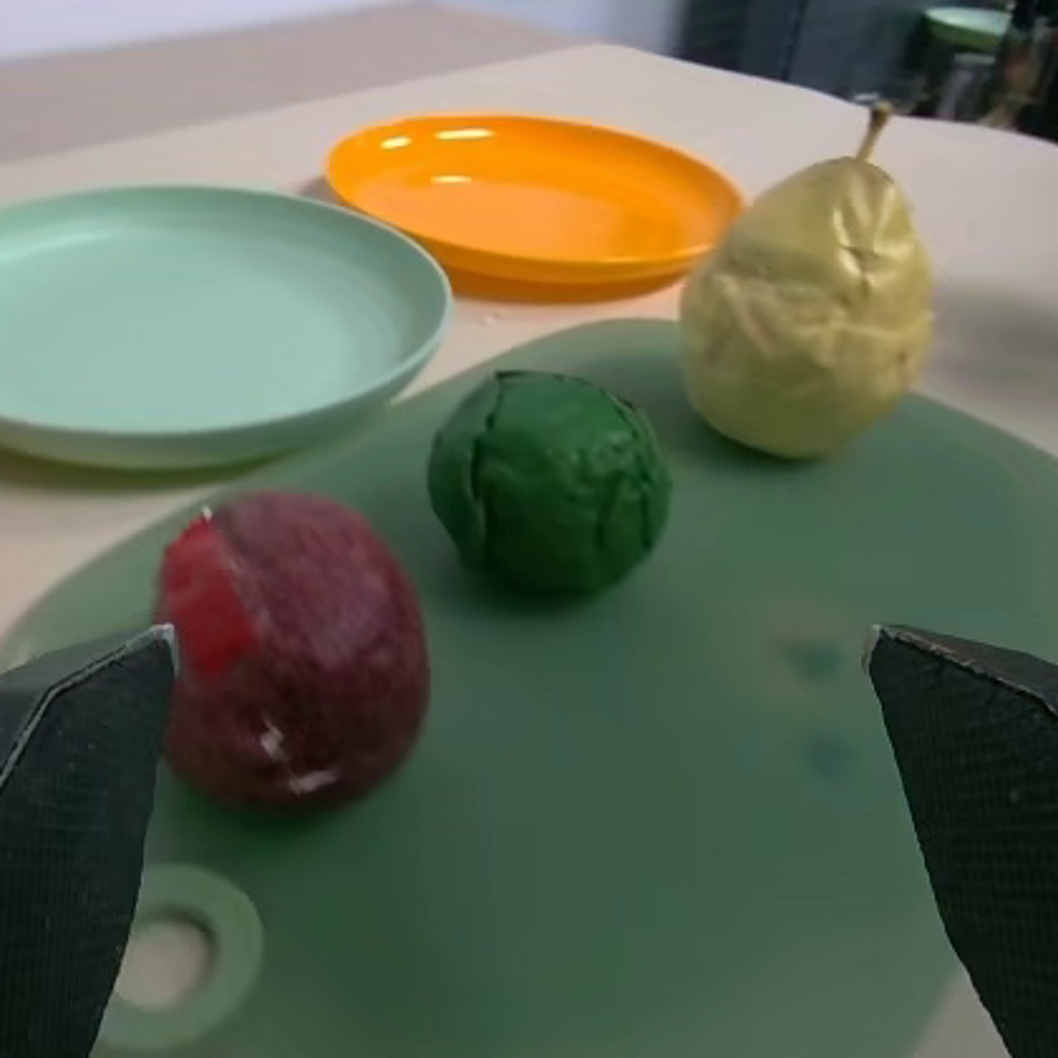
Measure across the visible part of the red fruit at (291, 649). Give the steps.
Real size ≈ 6.0 cm
Edges: (278, 492), (306, 808)
Size in pixels = √((306 − 278)² + (808 − 492)²) = 317 px
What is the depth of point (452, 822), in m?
0.198
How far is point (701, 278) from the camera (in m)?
0.298
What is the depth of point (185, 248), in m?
0.402
